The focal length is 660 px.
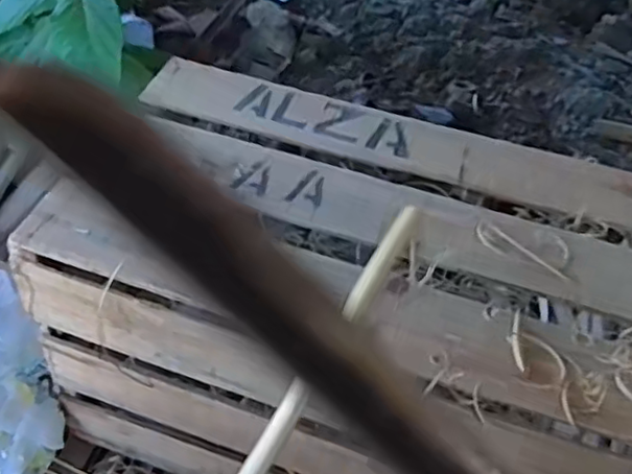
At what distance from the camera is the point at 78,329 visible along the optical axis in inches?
25.15

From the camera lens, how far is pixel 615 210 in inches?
27.34

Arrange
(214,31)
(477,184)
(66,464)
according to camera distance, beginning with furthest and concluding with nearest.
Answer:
(214,31) > (66,464) > (477,184)

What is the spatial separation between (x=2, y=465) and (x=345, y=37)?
1.211 m

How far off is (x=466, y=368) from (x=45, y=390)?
1.602 ft

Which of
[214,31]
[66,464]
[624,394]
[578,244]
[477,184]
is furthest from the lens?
[214,31]

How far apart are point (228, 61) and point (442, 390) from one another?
1141 millimetres

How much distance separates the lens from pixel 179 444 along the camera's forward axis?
0.763 metres

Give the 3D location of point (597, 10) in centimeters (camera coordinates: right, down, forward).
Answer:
(69.2, -56.1, 168.7)

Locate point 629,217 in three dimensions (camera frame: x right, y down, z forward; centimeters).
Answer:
(31.3, -2.0, 69.0)

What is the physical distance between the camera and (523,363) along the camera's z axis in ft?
1.791

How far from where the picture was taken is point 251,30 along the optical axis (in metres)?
1.520

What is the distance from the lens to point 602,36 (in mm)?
1642

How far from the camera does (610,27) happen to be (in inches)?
65.40

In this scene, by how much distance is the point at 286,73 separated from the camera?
148.9 cm

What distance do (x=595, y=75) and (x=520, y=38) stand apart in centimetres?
20.7

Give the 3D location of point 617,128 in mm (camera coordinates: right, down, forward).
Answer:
(604, -219, 1380)

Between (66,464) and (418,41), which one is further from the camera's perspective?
(418,41)

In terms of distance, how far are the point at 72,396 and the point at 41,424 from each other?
2.21 inches

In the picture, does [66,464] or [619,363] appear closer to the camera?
[619,363]

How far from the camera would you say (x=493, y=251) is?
627 mm

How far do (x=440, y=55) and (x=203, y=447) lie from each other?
1.108 meters

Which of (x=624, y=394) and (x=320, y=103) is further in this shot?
(x=320, y=103)
